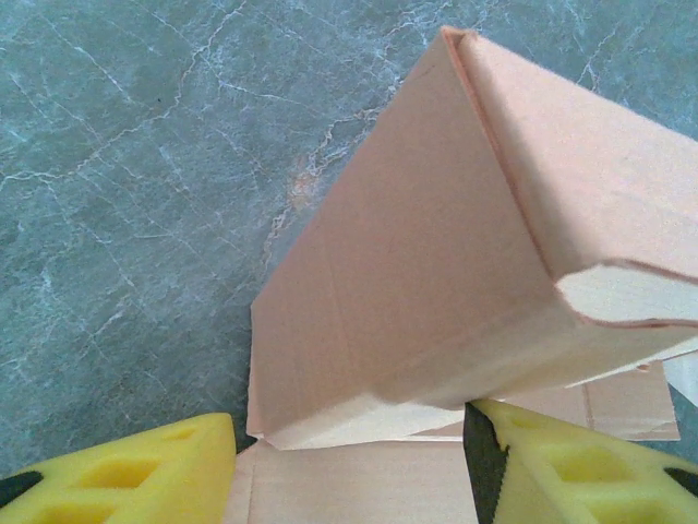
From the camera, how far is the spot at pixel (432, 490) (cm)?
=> 14.2 cm.
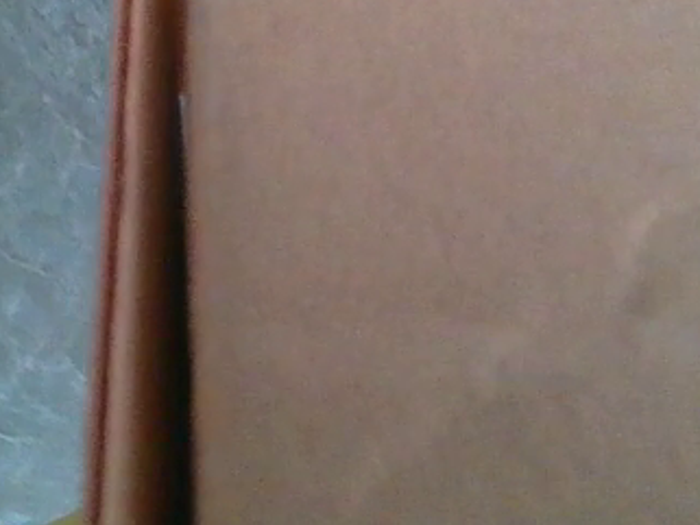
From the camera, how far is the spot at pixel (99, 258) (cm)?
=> 17.4 cm.
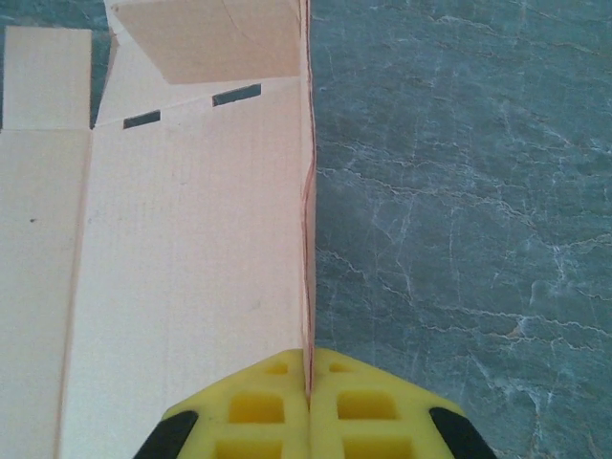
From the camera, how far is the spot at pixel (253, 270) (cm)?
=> 12.3 cm.
